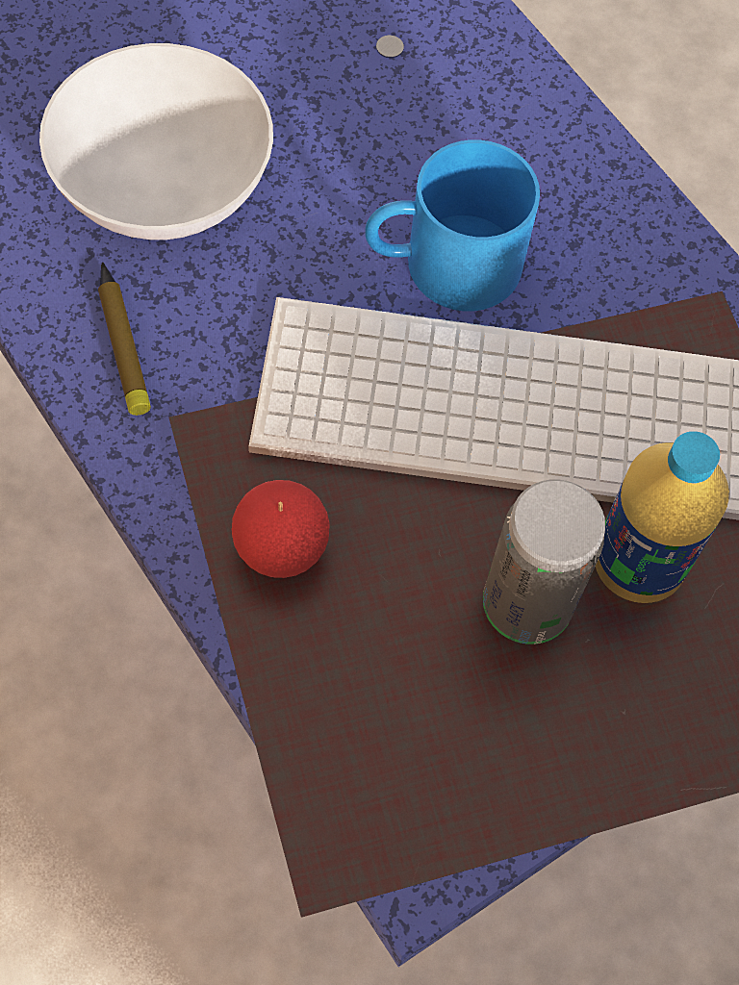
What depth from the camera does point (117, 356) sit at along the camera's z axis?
1153mm

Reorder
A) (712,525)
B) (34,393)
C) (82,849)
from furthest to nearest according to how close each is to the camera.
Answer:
1. (82,849)
2. (34,393)
3. (712,525)

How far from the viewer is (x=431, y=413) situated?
1144 millimetres

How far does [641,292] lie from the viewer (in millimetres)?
1216

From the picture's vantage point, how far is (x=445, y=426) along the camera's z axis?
114.0cm

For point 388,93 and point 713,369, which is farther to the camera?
point 388,93

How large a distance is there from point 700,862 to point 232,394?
80.8 centimetres

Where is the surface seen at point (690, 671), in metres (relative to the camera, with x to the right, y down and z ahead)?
(0.224, 0.125, 1.081)

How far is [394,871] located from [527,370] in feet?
1.260

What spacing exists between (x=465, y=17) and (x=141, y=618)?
75.8 cm

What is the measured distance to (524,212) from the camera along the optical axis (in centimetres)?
118.0

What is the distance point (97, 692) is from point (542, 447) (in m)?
0.743

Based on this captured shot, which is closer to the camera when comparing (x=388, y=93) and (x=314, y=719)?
(x=314, y=719)

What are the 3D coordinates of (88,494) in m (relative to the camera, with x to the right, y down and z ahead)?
(-0.326, 0.003, 1.791)

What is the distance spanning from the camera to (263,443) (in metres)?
1.127

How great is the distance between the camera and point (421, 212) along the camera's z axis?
113.1cm

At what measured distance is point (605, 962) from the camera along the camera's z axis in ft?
5.218
